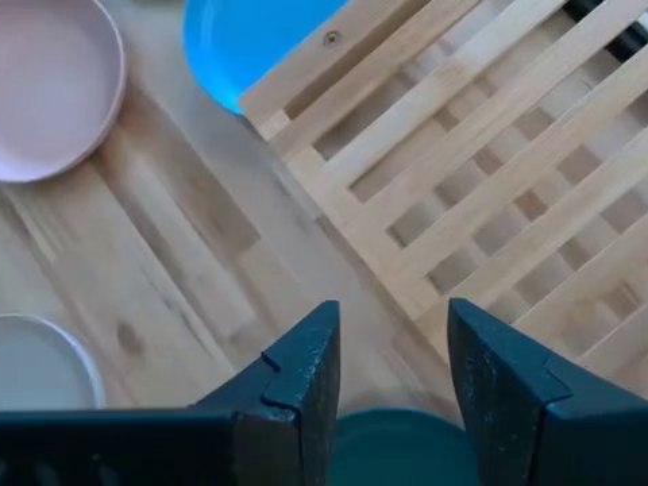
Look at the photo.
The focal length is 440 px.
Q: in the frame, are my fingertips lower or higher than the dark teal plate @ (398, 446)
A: In the frame, the fingertips appear higher than the dark teal plate @ (398, 446).
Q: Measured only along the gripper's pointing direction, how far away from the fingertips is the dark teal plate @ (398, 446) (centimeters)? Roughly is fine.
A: About 17 centimeters along the axis.
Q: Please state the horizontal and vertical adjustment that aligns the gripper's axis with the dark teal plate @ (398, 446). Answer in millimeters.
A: Shift 22 millimeters to the right and 209 millimeters down.
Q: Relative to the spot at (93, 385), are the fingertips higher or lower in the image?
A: The fingertips are higher in the image.
